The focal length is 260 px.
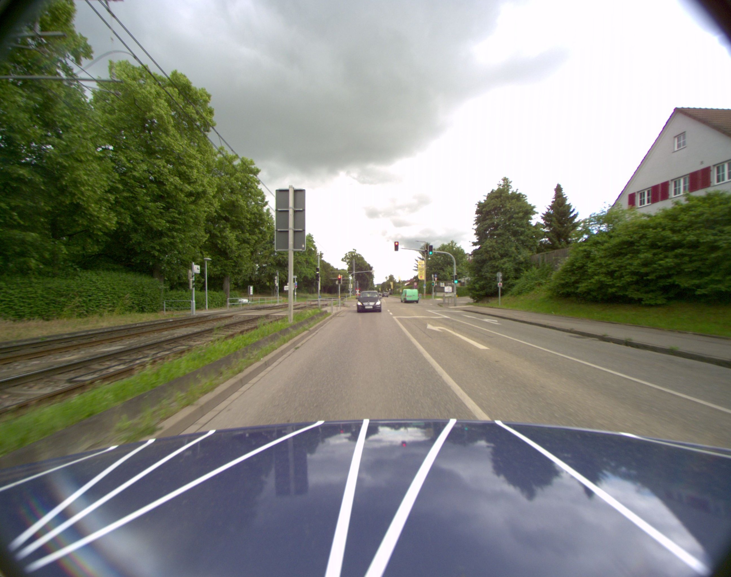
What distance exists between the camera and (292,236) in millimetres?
10184

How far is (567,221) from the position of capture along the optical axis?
2796 cm

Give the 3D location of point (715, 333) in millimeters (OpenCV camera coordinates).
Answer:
(10462, 1263, 7707)

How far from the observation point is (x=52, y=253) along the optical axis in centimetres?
1108

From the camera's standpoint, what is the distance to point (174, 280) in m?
18.5

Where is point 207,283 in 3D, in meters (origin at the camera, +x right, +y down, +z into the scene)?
(-15.23, -0.76, 24.48)

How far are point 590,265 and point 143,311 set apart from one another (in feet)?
78.8

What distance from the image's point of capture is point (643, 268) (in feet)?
33.8

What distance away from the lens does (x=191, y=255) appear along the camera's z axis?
18.0 meters

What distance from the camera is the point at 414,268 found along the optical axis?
7397cm

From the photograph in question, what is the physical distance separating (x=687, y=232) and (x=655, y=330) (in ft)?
13.1

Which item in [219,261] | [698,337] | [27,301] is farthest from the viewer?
[219,261]

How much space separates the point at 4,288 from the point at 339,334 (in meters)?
12.4

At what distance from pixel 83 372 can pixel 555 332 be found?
46.7 ft

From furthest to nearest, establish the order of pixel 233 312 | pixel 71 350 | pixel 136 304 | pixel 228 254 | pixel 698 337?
pixel 228 254 → pixel 233 312 → pixel 136 304 → pixel 698 337 → pixel 71 350

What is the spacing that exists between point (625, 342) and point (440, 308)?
53.7 ft

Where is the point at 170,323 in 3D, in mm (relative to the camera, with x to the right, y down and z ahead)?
(-10176, 1634, 13275)

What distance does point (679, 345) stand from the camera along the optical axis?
7135 mm

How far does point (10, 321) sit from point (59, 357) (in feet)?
19.4

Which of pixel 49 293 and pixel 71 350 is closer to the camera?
pixel 71 350

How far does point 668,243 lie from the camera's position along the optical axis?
9411 mm

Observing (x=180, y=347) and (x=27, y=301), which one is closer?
(x=180, y=347)

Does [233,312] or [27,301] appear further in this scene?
[233,312]
